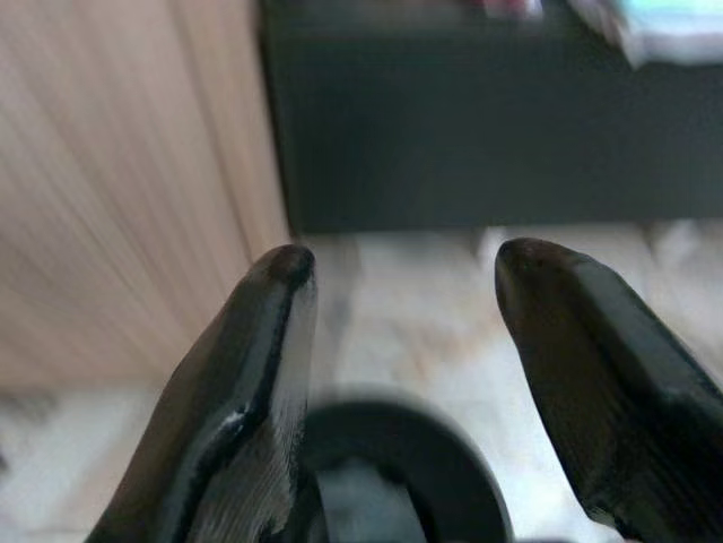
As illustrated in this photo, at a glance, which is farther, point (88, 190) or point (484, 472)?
point (484, 472)

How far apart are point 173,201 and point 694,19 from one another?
56.9 centimetres

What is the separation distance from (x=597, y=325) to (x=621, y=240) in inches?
38.90

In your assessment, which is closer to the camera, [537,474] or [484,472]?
[484,472]

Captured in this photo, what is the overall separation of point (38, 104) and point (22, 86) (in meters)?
0.015

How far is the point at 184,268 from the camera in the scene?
1.708ft

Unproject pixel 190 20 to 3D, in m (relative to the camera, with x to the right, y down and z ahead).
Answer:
(-0.109, -0.158, 0.302)

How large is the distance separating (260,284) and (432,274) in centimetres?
84.5

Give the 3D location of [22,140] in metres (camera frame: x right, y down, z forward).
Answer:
(-0.252, -0.091, 0.348)

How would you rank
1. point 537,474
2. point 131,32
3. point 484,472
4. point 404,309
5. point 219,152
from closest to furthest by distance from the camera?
point 131,32
point 219,152
point 484,472
point 537,474
point 404,309

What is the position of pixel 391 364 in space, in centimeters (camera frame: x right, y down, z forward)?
(6.0, 18.2, 82.4)

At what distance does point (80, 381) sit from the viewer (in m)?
0.807

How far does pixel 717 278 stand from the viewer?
90.7cm

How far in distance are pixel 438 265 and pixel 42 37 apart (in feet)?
2.410

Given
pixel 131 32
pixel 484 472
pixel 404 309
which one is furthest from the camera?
pixel 404 309

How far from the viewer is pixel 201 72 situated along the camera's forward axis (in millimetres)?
326

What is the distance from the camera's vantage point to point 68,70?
0.992ft

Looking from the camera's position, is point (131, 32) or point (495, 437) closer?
point (131, 32)

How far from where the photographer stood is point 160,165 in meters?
0.382

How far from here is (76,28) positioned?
280 millimetres

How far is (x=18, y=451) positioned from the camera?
2.470ft

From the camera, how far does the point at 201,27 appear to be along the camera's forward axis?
1.050ft

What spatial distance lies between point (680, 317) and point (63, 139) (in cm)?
99.1
